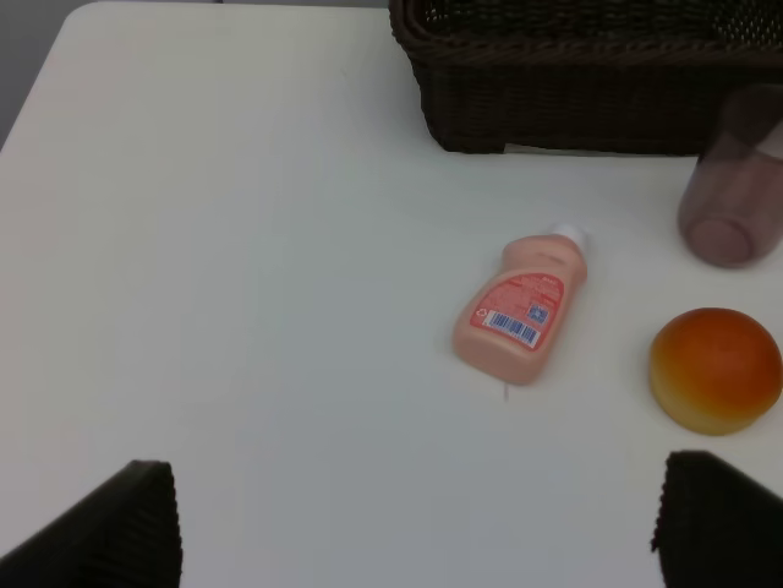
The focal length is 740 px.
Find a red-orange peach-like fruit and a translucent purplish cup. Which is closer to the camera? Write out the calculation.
Red-orange peach-like fruit: at (716, 369), depth: about 39.7 cm
Translucent purplish cup: at (737, 184), depth: about 43.9 cm
Compare the depths: 39.7 < 43.9
Closer: red-orange peach-like fruit
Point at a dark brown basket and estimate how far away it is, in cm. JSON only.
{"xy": [587, 86], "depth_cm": 48.2}
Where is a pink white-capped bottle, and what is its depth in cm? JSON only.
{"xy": [519, 306], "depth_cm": 42.5}
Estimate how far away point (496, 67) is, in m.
0.470
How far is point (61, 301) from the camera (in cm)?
45.6
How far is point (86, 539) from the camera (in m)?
0.094
